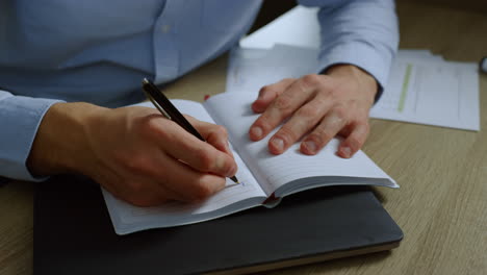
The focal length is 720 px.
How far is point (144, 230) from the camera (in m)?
0.639
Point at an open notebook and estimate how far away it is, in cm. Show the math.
Position in the image: (250, 174)
Edges: (104, 197), (362, 153)
Size in pixels = √((362 - 104)² + (197 - 153)²) = 262 px
True size ≈ 24.9 cm
Depth = focal length × true size / size in pixels = 720 × 24.9 / 262 = 68.4 cm
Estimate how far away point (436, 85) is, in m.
0.957
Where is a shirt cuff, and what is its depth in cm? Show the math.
Position in the image: (360, 60)
Edges: (323, 51), (390, 67)
Size in pixels = √((390 - 323)² + (67 - 51)²) = 69 px
True size ≈ 8.7 cm
Depth = focal length × true size / size in pixels = 720 × 8.7 / 69 = 90.8 cm
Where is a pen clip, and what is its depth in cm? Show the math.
Position in the image: (157, 105)
Edges: (143, 89), (171, 119)
Size in pixels = √((171 - 143)² + (119 - 89)²) = 41 px
True size ≈ 3.8 cm
Depth = focal length × true size / size in pixels = 720 × 3.8 / 41 = 66.7 cm
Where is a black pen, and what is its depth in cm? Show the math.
Position in the image: (171, 110)
Edges: (143, 79), (238, 182)
Size in pixels = √((238 - 143)² + (182 - 79)²) = 140 px
True size ≈ 12.8 cm
Depth = focal length × true size / size in pixels = 720 × 12.8 / 140 = 65.8 cm
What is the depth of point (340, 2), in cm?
101.8
